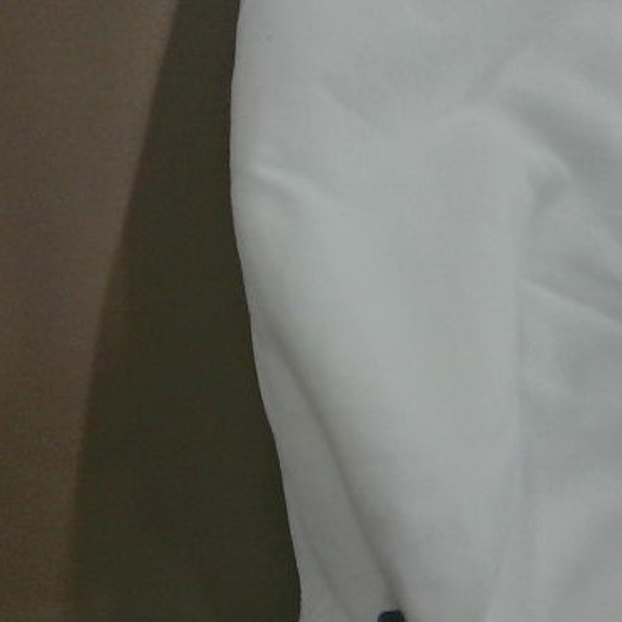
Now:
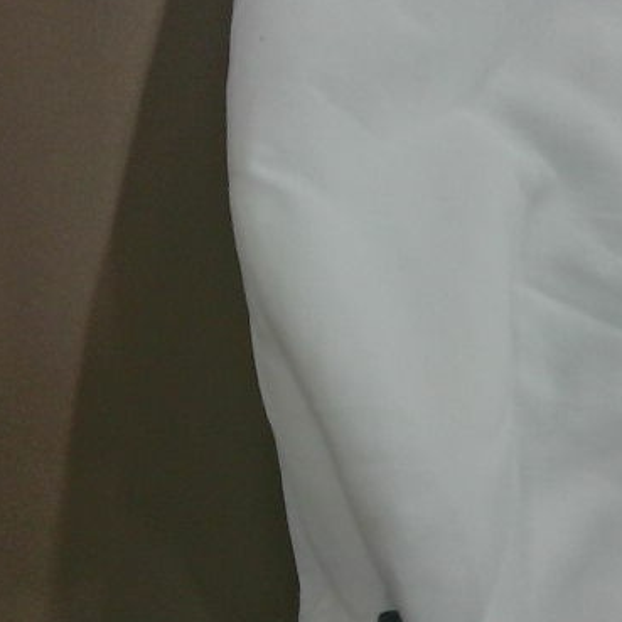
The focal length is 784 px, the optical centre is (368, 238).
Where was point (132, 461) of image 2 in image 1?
[143, 462]
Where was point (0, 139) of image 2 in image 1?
[11, 135]
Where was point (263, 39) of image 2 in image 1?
[276, 35]
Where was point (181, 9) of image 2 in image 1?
[192, 4]
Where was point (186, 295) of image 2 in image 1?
[198, 294]
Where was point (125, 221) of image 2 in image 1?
[137, 219]
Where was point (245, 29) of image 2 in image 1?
[257, 24]
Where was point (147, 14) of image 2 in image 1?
[158, 9]
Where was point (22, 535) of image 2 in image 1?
[33, 537]
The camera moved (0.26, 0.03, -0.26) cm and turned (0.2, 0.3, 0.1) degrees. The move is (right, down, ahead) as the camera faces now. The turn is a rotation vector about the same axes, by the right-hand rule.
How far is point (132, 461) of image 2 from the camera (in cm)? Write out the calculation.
Match in image 1: (143, 462)
Lens distortion: small
With the camera's turn undone = (143, 462) rotated by (-0.2, -0.3, -0.1) degrees = (139, 466)
Disparity in x = 139 − 132 = 7 px, too small to triangulate
Depth by eye ≈ 17.6 cm
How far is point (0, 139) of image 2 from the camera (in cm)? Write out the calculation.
Match in image 1: (11, 135)
Lens distortion: small
With the camera's turn undone = (11, 135) rotated by (-0.2, -0.3, -0.1) degrees = (6, 138)
Disparity in x = 6 − 0 = 6 px, too small to triangulate
Depth by eye ≈ 17.5 cm
